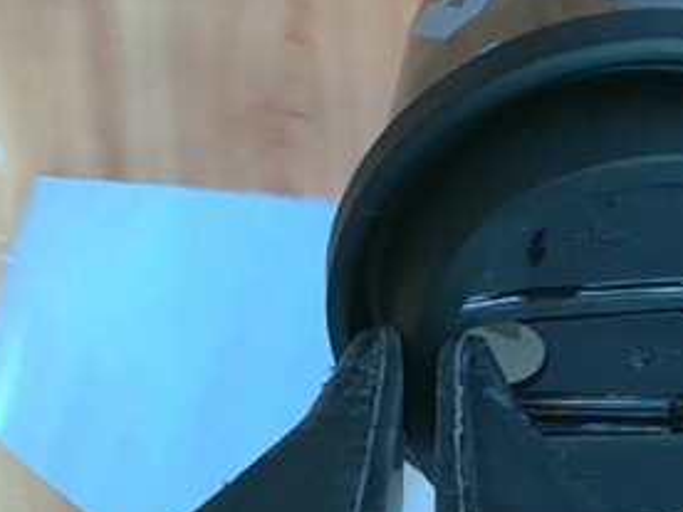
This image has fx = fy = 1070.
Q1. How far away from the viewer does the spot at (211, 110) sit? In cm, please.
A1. approx. 54.0 centimetres

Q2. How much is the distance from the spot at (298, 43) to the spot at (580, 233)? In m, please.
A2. approx. 0.445 metres

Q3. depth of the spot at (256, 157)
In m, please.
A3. approx. 0.557 metres

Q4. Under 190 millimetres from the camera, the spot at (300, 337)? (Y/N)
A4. N

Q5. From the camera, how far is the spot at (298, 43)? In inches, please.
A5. approx. 22.2 inches

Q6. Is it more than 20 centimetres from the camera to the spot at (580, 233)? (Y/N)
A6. N

